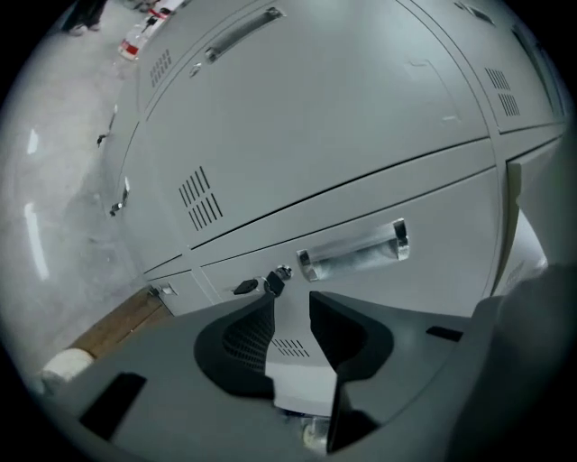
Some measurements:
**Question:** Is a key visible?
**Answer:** yes

